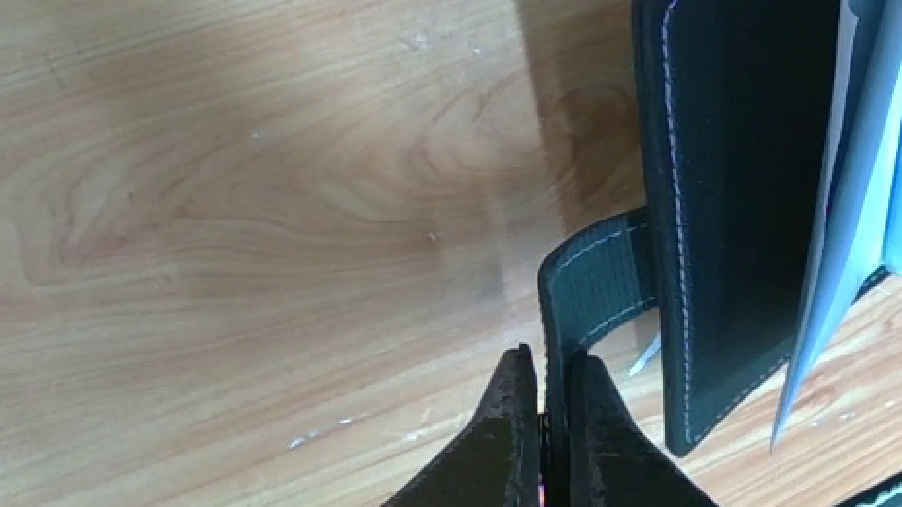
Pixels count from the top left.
**Question:** How far forward, along the gripper's axis, is the card holder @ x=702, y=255 from the tips of the jaws (mm)? Roughly is fine. Spell it out.
**Answer:** Sixteen millimetres.

**Question:** Is the target, the card holder, left or right of where the fingers are?
**Answer:** Right.

